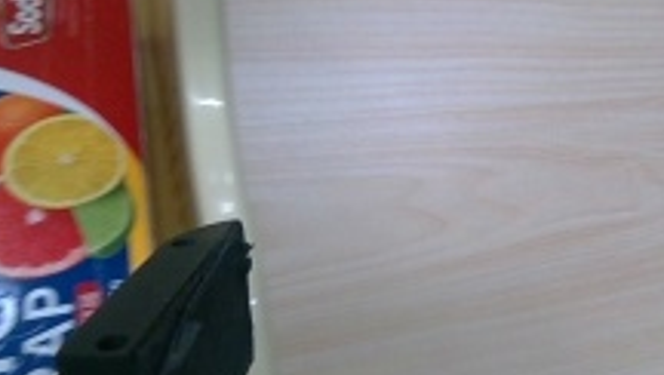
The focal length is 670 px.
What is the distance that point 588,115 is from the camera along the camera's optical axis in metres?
0.340

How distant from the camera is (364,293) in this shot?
0.305 m

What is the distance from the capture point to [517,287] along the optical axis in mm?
323

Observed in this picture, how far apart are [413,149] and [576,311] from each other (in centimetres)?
12.0

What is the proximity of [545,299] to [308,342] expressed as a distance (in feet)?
0.401

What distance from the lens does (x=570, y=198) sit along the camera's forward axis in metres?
0.334

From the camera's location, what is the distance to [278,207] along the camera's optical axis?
298mm

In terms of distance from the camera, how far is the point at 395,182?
0.312 meters

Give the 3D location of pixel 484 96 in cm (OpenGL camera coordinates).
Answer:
(7.6, 4.5, -32.6)

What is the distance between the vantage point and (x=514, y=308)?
32.2 centimetres

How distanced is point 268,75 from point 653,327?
23.9 cm

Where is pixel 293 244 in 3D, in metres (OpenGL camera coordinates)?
(-0.016, -0.025, -0.299)

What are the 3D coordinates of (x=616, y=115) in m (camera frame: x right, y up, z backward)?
(0.152, 0.039, -0.344)

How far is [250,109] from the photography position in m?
0.299

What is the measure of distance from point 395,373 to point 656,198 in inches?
6.82

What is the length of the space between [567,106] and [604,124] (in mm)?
24

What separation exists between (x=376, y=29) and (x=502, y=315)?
0.150 m

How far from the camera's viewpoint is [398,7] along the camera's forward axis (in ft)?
1.044
